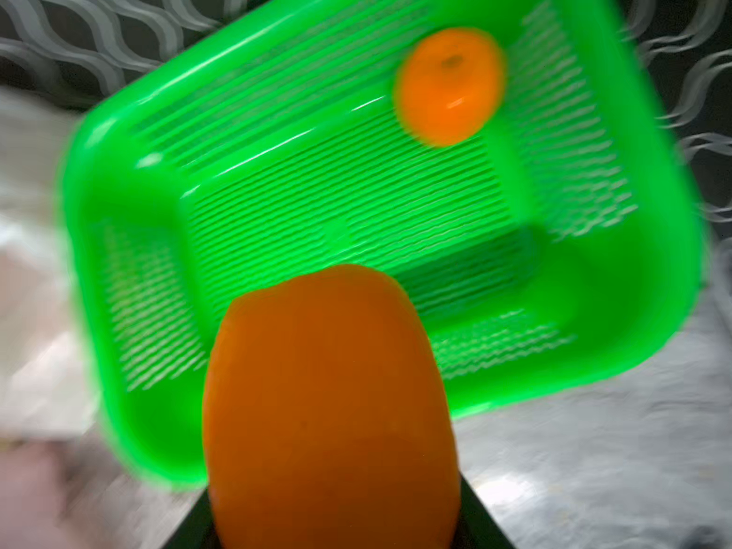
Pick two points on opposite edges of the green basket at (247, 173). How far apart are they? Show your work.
True size ~ 37.5 cm
Edges: (79, 283), (663, 131)
Size in the image = sqrt((663 - 79)**2 + (283 - 131)**2) = 603 px
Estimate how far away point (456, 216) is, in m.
0.272
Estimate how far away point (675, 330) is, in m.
0.158
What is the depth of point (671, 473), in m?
0.243
